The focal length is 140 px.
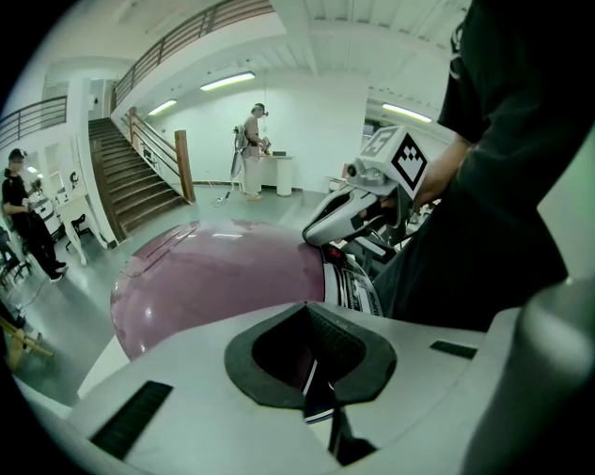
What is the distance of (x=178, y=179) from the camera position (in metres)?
2.734

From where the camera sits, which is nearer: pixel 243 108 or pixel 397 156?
pixel 397 156

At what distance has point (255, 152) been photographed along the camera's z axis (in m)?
2.236

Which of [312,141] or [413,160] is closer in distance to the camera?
[413,160]

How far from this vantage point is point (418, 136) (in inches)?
126.74

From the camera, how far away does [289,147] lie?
259.6cm

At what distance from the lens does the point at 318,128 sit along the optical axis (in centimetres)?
229.0

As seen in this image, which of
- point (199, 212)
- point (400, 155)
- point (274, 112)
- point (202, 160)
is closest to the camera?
point (400, 155)

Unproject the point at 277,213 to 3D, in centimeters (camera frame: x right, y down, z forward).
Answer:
(-29.4, -35.7, 207.7)

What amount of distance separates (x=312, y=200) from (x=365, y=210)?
273.9 cm

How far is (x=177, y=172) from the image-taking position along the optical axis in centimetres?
202.2

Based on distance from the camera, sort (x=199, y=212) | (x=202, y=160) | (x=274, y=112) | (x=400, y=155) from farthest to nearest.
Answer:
(x=202, y=160) → (x=274, y=112) → (x=199, y=212) → (x=400, y=155)

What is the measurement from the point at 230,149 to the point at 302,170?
1.772 m

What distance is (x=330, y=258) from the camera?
0.177 m

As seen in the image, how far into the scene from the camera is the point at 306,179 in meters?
2.885

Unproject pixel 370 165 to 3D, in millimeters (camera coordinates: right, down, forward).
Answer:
(95, -94, 160)

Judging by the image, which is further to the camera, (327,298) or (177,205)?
(177,205)

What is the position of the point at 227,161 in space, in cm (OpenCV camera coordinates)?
(-168.5, -181.5, 298.6)

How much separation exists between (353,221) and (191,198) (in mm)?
2953

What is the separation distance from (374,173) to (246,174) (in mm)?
2847

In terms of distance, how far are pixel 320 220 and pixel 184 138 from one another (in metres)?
2.911

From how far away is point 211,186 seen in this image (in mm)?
3197

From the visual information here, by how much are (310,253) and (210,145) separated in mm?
4132
